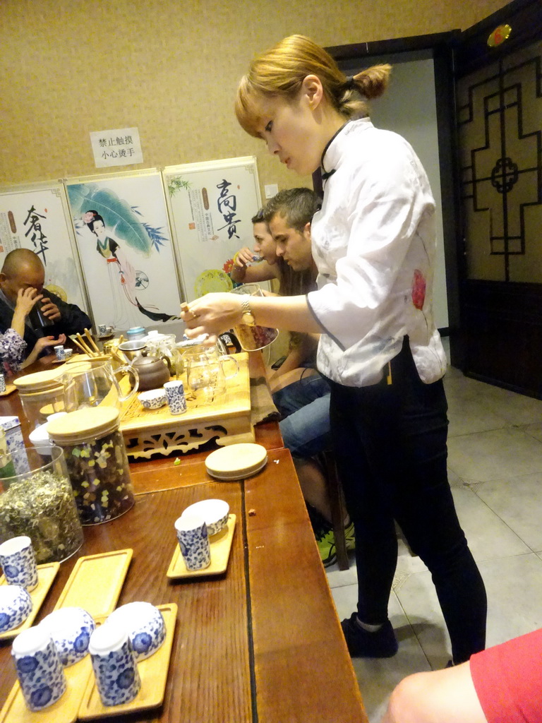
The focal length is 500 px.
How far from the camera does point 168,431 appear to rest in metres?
1.08

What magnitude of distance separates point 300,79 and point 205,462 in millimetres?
751

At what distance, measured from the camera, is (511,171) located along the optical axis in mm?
2975

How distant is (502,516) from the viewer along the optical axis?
1936 mm

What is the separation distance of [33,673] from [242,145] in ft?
11.0

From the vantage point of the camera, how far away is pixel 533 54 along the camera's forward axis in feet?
8.78

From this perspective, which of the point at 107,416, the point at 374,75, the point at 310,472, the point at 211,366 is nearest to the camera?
the point at 107,416

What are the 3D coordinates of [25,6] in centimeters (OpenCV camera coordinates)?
(-152, -219, 310)

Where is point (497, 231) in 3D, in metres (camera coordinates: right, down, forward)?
(1.43, -0.82, 3.17)

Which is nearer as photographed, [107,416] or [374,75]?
[107,416]

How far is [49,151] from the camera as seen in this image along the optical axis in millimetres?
3291

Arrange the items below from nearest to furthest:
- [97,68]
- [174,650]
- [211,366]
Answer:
[174,650]
[211,366]
[97,68]

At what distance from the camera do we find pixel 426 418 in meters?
0.99

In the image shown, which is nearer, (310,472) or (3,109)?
(310,472)

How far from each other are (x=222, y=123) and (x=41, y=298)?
1.64m

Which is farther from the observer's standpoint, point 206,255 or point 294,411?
point 206,255

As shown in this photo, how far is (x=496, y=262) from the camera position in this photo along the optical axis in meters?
3.23

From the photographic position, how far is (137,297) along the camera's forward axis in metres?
3.48

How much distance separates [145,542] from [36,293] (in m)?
2.35

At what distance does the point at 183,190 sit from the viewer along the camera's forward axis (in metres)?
3.36

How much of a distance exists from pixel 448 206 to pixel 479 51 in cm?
91

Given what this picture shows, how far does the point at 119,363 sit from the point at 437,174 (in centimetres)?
403

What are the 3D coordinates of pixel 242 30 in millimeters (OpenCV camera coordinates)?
(-182, -2109, 3201)
